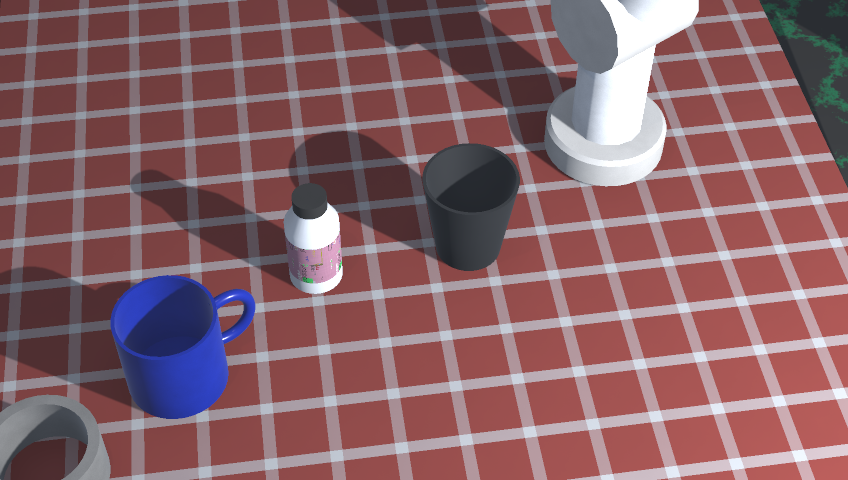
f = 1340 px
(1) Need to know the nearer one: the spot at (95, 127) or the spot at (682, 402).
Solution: the spot at (682, 402)
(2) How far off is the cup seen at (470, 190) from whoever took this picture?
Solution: roughly 1.22 m
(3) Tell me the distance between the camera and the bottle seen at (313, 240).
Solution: roughly 1.14 m
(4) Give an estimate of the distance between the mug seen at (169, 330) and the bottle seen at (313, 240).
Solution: roughly 0.15 m
